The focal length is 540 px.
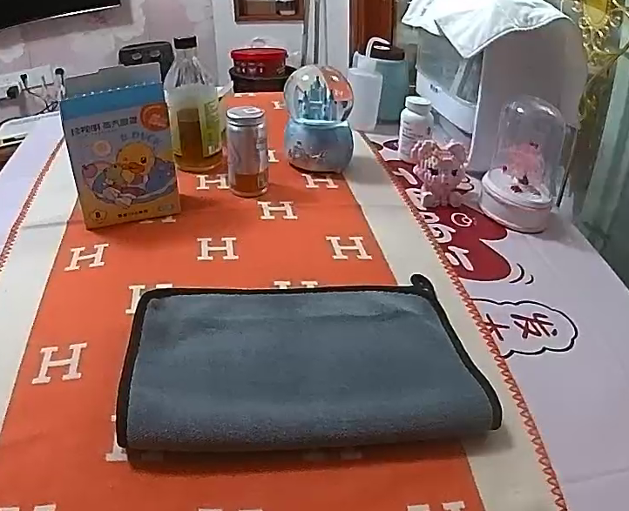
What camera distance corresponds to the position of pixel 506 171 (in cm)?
70.5

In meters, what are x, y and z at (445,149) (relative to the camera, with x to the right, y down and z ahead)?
(0.183, -0.150, 0.716)

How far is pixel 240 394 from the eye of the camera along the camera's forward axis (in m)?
0.406

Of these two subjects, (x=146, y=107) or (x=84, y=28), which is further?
(x=84, y=28)

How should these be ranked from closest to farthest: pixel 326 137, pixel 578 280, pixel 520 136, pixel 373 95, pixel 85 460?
1. pixel 85 460
2. pixel 578 280
3. pixel 520 136
4. pixel 326 137
5. pixel 373 95

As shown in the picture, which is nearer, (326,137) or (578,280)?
(578,280)

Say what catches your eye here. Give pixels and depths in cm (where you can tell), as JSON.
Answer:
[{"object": "oil bottle", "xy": [194, 106], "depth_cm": 73.0}, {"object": "covered white appliance", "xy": [492, 67], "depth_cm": 72.4}, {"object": "duck-print box", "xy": [124, 149], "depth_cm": 60.0}, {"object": "grey towel", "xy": [303, 367], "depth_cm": 44.3}, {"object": "snow globe", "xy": [317, 119], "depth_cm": 77.0}, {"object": "glass dome", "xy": [526, 163]}]

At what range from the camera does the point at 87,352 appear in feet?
1.499

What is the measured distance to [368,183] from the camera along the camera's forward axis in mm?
778

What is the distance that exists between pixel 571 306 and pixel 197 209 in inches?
18.84

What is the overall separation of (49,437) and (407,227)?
0.487 meters

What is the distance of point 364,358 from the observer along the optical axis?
18.12 inches

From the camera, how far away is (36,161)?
83.3 centimetres

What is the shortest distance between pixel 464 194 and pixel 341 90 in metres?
0.231

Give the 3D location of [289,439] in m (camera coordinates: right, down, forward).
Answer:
(-0.016, 0.132, 0.372)

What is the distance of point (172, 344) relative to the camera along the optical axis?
17.79 inches

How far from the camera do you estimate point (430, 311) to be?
1.706 ft

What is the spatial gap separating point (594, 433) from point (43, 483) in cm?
47.6
